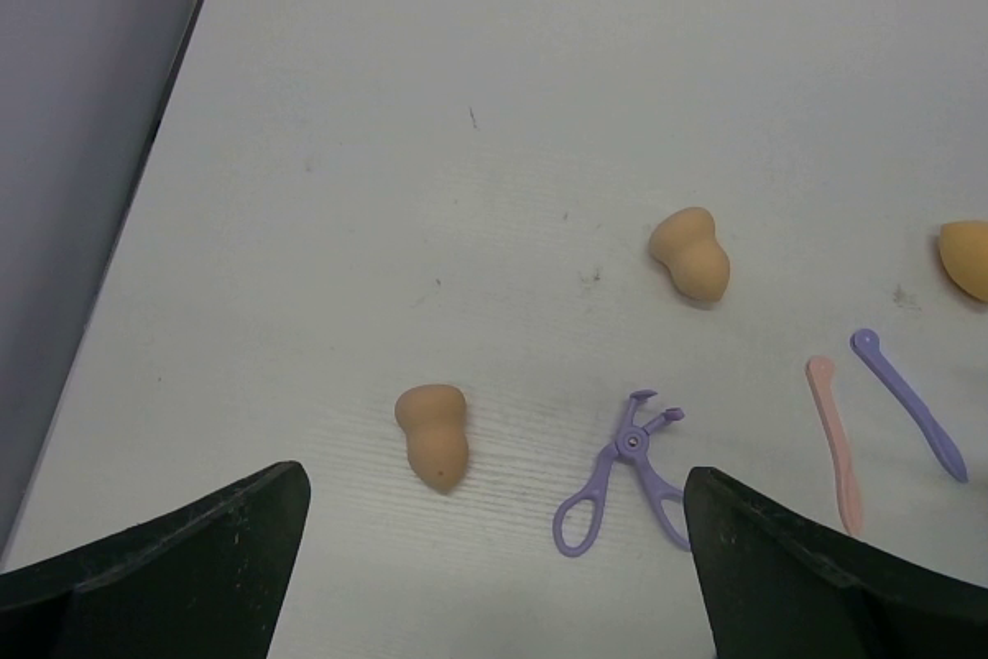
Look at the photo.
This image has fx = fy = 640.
Question: Is a rightward move of the lilac stick located at (908, 400) required to bring it in line with the stationary gripper?
Answer: No

Question: From the camera's view, is the gripper positioned to the right of the pink stick located at (835, 439)?
Answer: No

